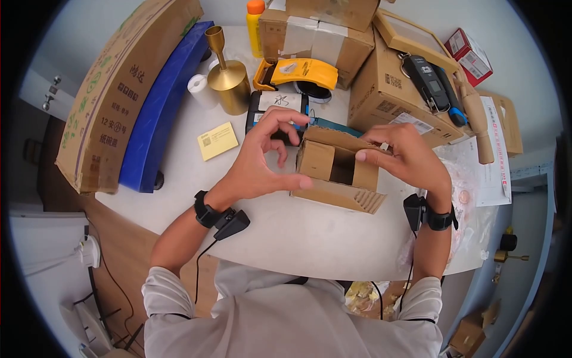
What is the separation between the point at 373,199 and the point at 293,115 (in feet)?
0.508

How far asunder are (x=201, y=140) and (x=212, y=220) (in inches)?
6.53

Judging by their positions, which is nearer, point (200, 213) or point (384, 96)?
point (384, 96)

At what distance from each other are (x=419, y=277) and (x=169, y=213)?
556 mm

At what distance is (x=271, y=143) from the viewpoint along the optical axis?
282mm

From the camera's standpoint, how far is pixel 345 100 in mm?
372

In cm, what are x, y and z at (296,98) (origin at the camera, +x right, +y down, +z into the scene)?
(1.5, -14.4, 30.9)

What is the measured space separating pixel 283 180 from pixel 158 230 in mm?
346

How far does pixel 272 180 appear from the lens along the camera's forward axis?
8.55 inches

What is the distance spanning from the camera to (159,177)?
0.322m

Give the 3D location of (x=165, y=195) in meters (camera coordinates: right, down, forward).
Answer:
(-0.267, 0.039, 0.335)

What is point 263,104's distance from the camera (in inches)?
12.03

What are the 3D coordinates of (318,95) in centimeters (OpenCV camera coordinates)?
(6.4, -17.2, 35.2)

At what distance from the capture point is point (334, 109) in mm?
366

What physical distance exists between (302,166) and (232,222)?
146 mm

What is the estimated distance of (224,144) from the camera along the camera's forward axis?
337 millimetres

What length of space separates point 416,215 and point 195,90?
1.455ft

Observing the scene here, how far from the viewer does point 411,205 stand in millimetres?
238

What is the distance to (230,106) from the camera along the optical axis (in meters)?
0.336
